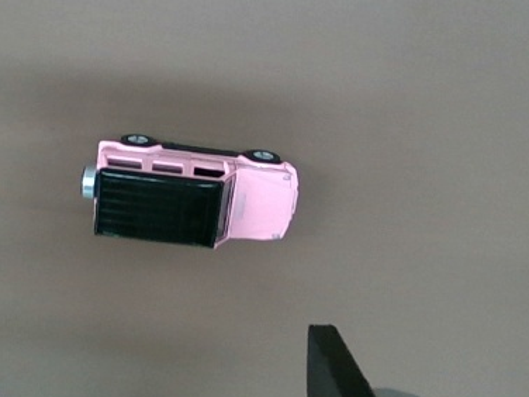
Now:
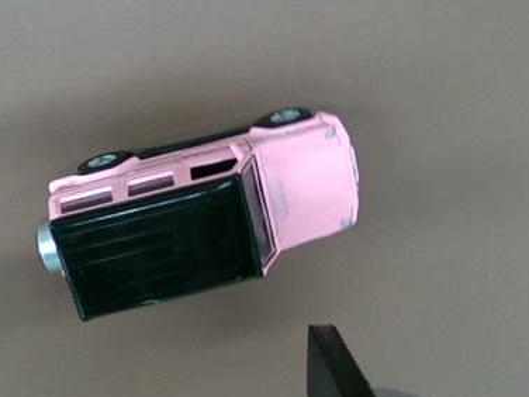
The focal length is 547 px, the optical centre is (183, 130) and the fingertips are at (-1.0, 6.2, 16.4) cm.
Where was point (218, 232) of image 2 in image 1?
[197, 212]
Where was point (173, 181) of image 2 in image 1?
[182, 171]
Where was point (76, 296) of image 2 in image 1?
[97, 218]
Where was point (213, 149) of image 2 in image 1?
[212, 160]
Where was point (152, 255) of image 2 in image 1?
[153, 211]
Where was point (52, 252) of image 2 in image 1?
[90, 186]
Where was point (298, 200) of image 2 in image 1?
[251, 211]
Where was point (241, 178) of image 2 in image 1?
[223, 185]
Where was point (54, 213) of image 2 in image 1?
[102, 162]
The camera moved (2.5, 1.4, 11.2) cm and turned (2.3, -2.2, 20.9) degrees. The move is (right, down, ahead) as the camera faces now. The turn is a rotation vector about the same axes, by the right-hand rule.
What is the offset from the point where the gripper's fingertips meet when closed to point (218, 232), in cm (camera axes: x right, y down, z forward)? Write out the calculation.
Same point in image 1: (197, 212)
Lens distortion: small
Corrected for the turn = (197, 212) rotated by (-2.3, 2.2, -20.9) degrees = (250, 220)
Shift in x = 250 - 218 = 32 px
Pixels from centre = 250 - 183 = 67 px
Depth = (focal length · move right - pixels from centre · move ahead) / shift = (547 · 2.5 - 67 · 11.2) / 32 = (1367.5 - 750.4) / 32 = 617.1 / 32 = 19.3 cm
Right of the camera = (x - centre x) · depth / focal length = (218 - 183) · 19.3 / 547 = 1.2 cm
Down from the camera = (y - centre y) · depth / focal length = (232 - 130) · 19.3 / 547 = 3.6 cm
Offset = (right, down, depth) - fingertips = (1.2, 3.6, 19.3) - (-1.0, 6.2, 16.4) = (2.2, -2.6, 2.9) cm
Between the fingers? no
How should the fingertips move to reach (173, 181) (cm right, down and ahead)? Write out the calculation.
Same point in image 1: (182, 171)
Lens distortion: small
Corrected for the turn = (182, 171) rotated by (-2.3, 2.2, -20.9) degrees = (221, 187)
Shift in x = 221 - 173 = 48 px
Pixels from centre = 221 - 183 = 38 px
Depth = (focal length · move right - pixels from centre · move ahead) / shift = (547 · 2.5 - 38 · 11.2) / 48 = (1367.5 - 425.6) / 48 = 941.9 / 48 = 19.6 cm
Right of the camera = (x - centre x) · depth / focal length = (173 - 183) · 19.6 / 547 = -0.4 cm
Down from the camera = (y - centre y) · depth / focal length = (181 - 130) · 19.6 / 547 = 1.8 cm
Offset = (right, down, depth) - fingertips = (-0.4, 1.8, 19.6) - (-1.0, 6.2, 16.4) = (0.6, -4.4, 3.2) cm
Between the fingers? no
